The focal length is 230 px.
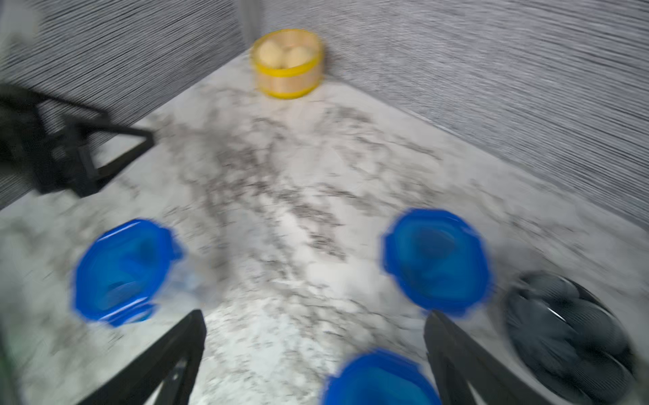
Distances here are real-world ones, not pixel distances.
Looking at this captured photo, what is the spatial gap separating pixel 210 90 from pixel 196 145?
171 millimetres

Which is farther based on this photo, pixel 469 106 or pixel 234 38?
pixel 234 38

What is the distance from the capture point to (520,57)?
32.6cm

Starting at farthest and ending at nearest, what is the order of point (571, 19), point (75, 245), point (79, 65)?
point (79, 65), point (75, 245), point (571, 19)

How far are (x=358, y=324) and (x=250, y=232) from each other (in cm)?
20.8

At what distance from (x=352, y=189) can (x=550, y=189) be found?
0.333 m

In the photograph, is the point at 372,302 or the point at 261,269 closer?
the point at 372,302

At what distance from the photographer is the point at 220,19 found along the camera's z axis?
586mm

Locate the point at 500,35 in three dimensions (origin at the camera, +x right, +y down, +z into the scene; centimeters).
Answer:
(27.1, -22.0, 33.2)

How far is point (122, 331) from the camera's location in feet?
1.020

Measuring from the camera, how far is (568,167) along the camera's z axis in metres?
0.353

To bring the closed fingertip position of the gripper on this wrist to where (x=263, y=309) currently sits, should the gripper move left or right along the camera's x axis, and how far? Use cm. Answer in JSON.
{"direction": "left", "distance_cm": 7.4}

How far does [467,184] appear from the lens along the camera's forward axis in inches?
15.66

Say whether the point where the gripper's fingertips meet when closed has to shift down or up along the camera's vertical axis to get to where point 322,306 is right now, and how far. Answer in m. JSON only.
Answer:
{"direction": "down", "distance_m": 0.092}

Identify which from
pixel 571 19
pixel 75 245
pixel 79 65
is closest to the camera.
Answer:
pixel 571 19

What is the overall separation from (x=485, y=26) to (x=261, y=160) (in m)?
0.416

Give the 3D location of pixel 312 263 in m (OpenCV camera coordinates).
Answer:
(-0.006, 0.095, 0.345)

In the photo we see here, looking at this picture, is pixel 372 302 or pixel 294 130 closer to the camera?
pixel 372 302

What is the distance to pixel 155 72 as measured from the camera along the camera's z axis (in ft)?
1.796

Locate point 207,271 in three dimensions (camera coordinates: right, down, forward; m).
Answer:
(-0.167, 0.107, 0.346)

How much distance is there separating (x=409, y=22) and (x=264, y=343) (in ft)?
1.774

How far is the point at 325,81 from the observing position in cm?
55.9

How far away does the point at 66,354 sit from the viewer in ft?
0.982

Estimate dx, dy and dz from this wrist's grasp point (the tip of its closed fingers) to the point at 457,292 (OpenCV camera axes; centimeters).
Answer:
(11.7, 2.4, 9.3)

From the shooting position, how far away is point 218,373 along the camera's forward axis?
284 mm

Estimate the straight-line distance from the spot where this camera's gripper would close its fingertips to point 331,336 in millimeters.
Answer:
236

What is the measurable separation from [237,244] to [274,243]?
2.35 inches
